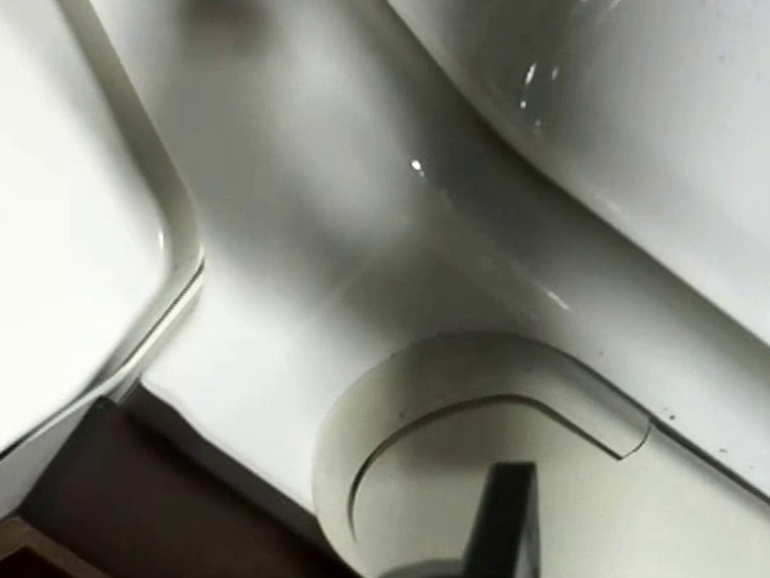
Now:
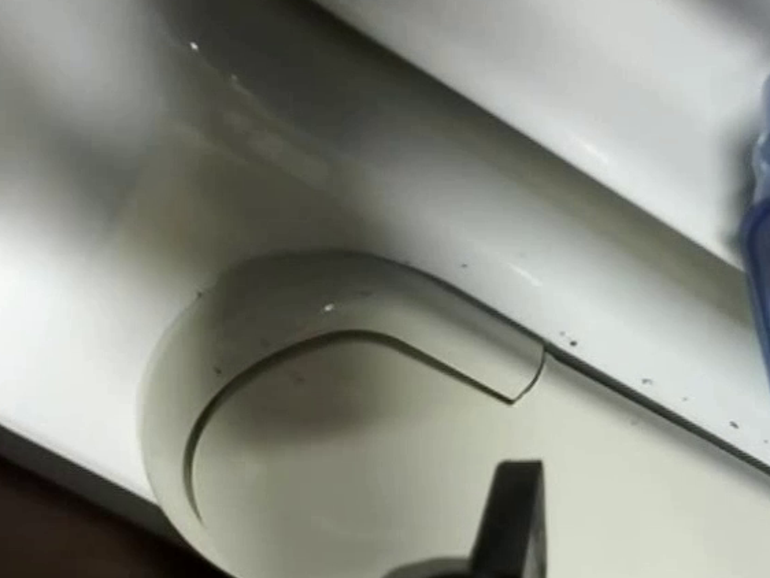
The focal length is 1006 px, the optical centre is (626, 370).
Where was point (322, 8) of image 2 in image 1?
[535, 168]
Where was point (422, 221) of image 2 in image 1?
[577, 319]
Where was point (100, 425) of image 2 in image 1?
[285, 447]
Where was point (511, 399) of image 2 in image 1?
[621, 456]
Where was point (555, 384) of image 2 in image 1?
[656, 448]
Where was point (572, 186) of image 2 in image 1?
[691, 304]
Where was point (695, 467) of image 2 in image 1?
[751, 520]
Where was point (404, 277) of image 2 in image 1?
[556, 358]
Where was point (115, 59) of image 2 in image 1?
[374, 187]
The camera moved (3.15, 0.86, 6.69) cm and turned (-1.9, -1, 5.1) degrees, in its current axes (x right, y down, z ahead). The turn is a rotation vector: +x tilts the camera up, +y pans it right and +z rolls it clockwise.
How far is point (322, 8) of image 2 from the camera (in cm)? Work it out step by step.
Same point in image 1: (535, 168)
Lens distortion: small
Corrected for the turn = (535, 168) rotated by (1.9, 1, -5.1) degrees = (533, 142)
Disparity in x = 533 - 322 = 211 px
Pixels from centre = 533 - 626 = -93 px
Depth = (focal length · move right - pixels from centre · move ahead) / disparity = (1006 · 3.15 - (-93) · 6.69) / 211 = (3168.9 - (-622.17)) / 211 = 3791.07 / 211 = 18.0 cm
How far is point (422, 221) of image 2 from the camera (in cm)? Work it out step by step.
Same point in image 1: (577, 319)
Lens distortion: small
Corrected for the turn = (577, 319) rotated by (1.9, 1, -5.1) degrees = (589, 289)
Disparity in x = 589 - 422 = 167 px
Pixels from centre = 589 - 626 = -37 px
Depth = (focal length · move right - pixels from centre · move ahead) / disparity = (1006 · 3.15 - (-37) · 6.69) / 167 = (3168.9 - (-247.53)) / 167 = 3416.43 / 167 = 20.5 cm
